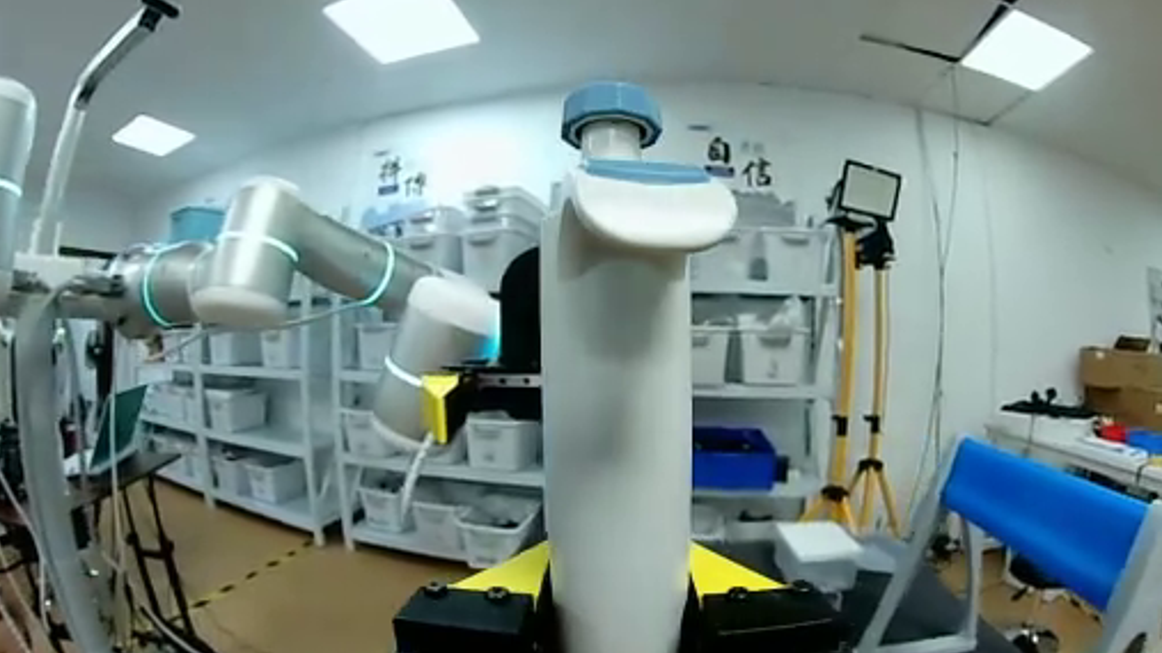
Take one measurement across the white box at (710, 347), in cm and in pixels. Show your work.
Real size: about 22.6 cm
Endpoints: (710, 326), (710, 383)
Size in pixels = 383 - 326 = 57 px
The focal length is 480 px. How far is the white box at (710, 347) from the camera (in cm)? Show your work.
Distance = focal length * real size / size in pixels = 480 * 22.6 / 57 = 190.3 cm
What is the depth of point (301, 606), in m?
1.556
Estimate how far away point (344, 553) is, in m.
2.121
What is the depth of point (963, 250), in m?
2.265
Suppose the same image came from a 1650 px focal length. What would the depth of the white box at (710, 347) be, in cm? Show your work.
Distance = focal length * real size / size in pixels = 1650 * 22.6 / 57 = 654.2 cm
